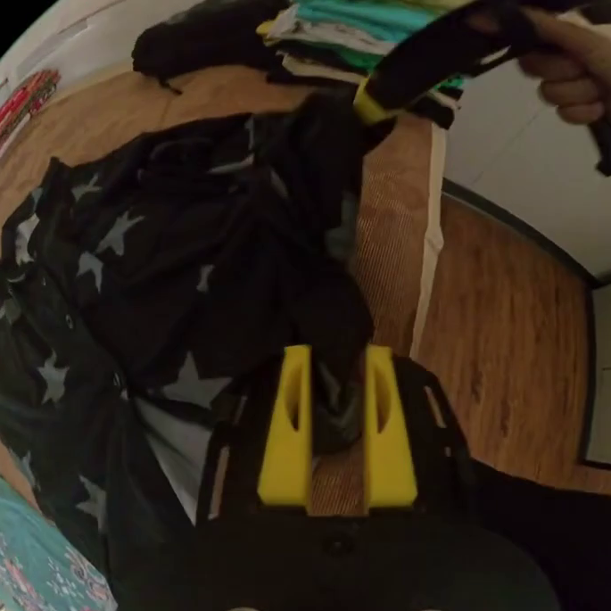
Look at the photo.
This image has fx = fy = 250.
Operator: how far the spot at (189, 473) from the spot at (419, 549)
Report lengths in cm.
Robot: 15.1 centimeters
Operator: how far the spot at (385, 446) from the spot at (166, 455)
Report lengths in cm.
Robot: 14.9 centimeters
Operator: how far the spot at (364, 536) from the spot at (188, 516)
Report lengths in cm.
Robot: 14.7 centimeters
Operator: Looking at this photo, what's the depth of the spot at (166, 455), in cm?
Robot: 13.6 centimeters
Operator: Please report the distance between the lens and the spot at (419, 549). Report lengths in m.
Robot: 0.032 meters
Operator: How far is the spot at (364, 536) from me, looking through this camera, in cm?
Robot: 3.8 centimeters
